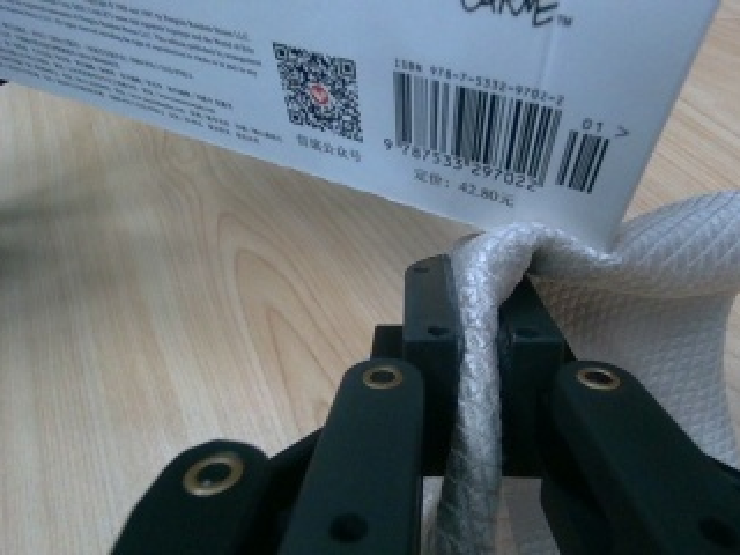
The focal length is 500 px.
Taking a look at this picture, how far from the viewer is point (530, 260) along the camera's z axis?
0.094 meters

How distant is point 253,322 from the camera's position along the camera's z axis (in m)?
0.209

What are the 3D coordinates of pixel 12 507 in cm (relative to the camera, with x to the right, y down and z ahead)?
(-12.4, 8.0, 18.5)

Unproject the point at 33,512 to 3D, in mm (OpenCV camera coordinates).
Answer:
(-115, 81, 182)

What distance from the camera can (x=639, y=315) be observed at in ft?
0.365

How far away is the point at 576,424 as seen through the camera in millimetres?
62

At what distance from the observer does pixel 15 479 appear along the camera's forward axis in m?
0.192

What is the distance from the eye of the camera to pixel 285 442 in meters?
0.175

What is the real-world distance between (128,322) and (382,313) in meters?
0.112

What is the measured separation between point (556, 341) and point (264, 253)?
0.174 meters

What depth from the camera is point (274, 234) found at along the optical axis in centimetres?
23.6

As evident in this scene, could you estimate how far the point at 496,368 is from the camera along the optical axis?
0.080m

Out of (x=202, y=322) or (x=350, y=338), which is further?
(x=202, y=322)

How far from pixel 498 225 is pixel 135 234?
0.215 m

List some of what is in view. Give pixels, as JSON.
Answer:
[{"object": "cloth", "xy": [720, 297]}]

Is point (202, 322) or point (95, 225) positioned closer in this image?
point (202, 322)

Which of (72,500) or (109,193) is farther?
(109,193)

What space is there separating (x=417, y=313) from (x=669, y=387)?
0.079 meters
